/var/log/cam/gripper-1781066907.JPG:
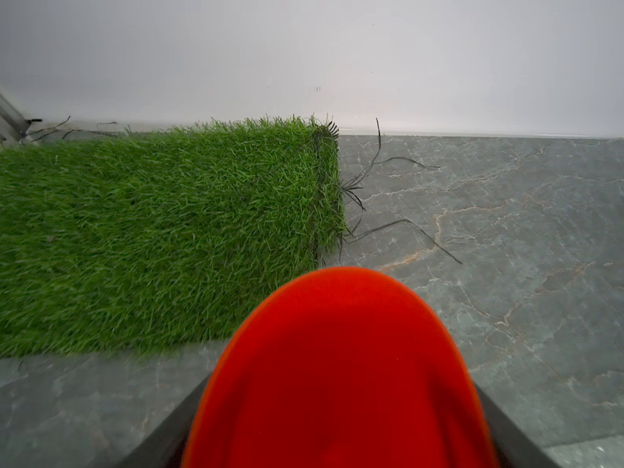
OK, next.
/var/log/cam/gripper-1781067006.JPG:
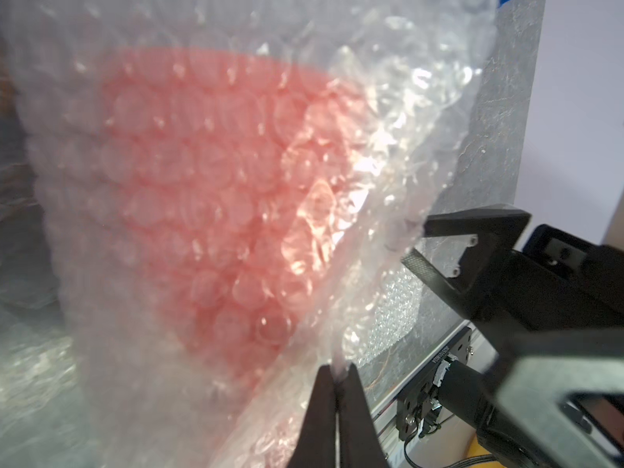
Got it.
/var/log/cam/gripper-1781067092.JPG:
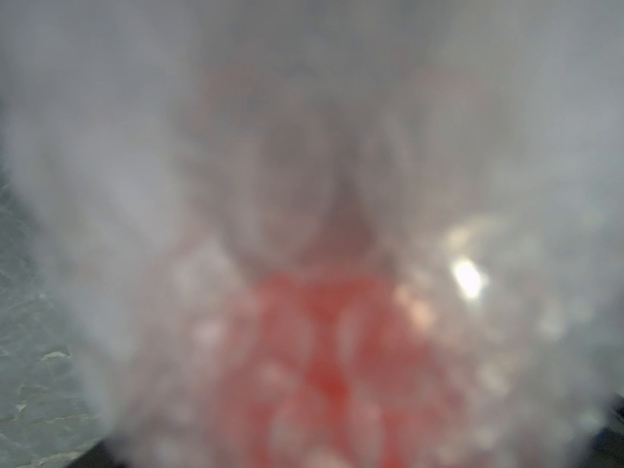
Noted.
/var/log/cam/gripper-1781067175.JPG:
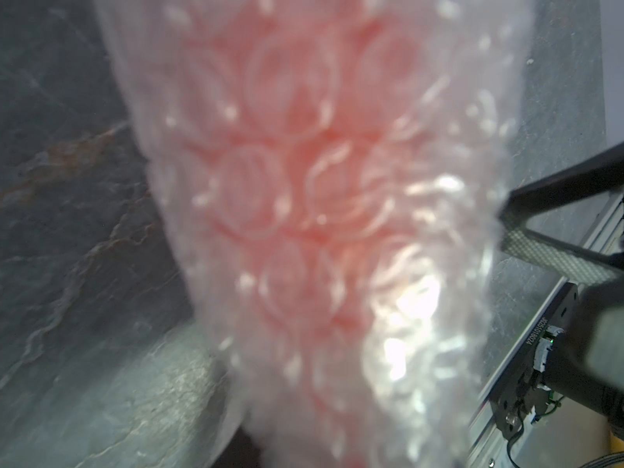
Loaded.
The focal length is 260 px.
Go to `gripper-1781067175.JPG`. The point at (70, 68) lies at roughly 100 millimetres from the camera.
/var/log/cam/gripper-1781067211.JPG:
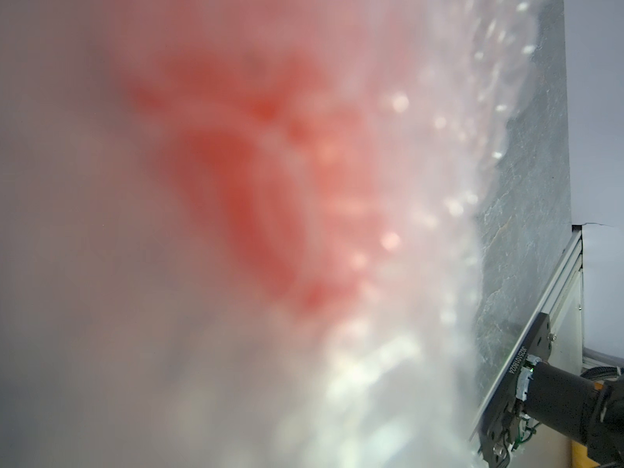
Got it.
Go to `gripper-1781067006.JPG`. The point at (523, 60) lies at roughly 387 millimetres from the camera.
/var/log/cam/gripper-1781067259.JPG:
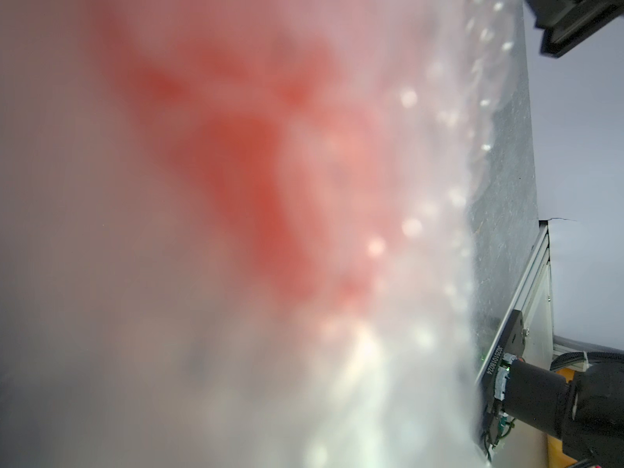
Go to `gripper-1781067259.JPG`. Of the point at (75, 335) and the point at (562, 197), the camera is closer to the point at (75, 335).
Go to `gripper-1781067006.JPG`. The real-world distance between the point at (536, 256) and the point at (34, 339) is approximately 220 millimetres.
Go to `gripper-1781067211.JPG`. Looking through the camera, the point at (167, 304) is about 103 millimetres away.
